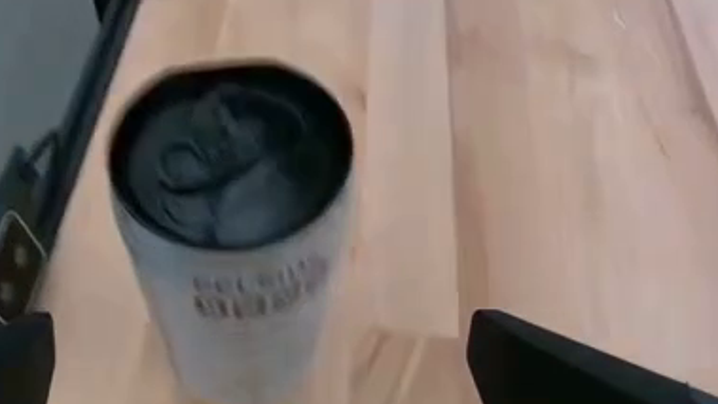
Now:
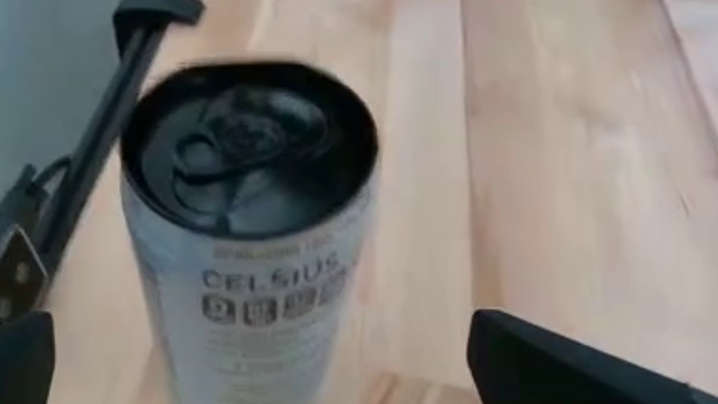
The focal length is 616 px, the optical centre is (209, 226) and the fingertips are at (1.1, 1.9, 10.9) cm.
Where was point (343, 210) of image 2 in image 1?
[321, 214]
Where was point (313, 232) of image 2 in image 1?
[294, 238]
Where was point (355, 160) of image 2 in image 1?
[332, 159]
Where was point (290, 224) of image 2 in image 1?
[272, 232]
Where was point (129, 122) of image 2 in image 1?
[115, 132]
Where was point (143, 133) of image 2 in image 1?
[129, 139]
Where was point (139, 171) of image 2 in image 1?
[126, 185]
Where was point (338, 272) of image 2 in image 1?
[320, 265]
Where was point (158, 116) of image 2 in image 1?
[142, 120]
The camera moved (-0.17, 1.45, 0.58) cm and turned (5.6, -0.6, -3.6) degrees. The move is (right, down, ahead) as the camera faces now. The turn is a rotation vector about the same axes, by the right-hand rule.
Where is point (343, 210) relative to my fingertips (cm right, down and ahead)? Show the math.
Same point in image 1: (321, 214)
Lens distortion: small
Without the rotation = (321, 214) rotated by (-5.6, 0.6, 3.6) degrees = (327, 282)
Parallax in y = 282 - 210 = 72 px
Pixels from centre = 282 - 226 = 56 px
Depth = (focal length × move down - pixels from centre × move ahead) / parallax = (616 × 1.45 - 56 × 0.58) / 72 = (893.2 - 32.48) / 72 = 860.72 / 72 = 12.0 cm
Right of the camera = (x - centre x) × depth / focal length = (343 - 209) × 12.0 / 616 = 2.6 cm
Down from the camera = (y - centre y) × depth / focal length = (210 - 226) × 12.0 / 616 = -0.3 cm
Offset = (right, down, depth) - fingertips = (2.6, -0.3, 12.0) - (1.1, 1.9, 10.9) = (1.5, -2.2, 1.1) cm
Would the fingertips close on that exact spot? no
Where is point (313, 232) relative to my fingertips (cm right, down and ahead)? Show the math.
Same point in image 1: (294, 238)
Lens distortion: small
Without the rotation = (294, 238) rotated by (-5.6, 0.6, 3.6) degrees = (298, 304)
Parallax in y = 304 - 232 = 72 px
Pixels from centre = 304 - 226 = 78 px
Depth = (focal length × move down - pixels from centre × move ahead) / parallax = (616 × 1.45 - 78 × 0.58) / 72 = (893.2 - 45.24) / 72 = 847.96 / 72 = 11.8 cm
Right of the camera = (x - centre x) × depth / focal length = (313 - 209) × 11.8 / 616 = 2.0 cm
Down from the camera = (y - centre y) × depth / focal length = (232 - 226) × 11.8 / 616 = 0.1 cm
Offset = (right, down, depth) - fingertips = (2.0, 0.1, 11.8) - (1.1, 1.9, 10.9) = (0.9, -1.8, 0.9) cm
Would the fingertips close on that exact spot? maybe
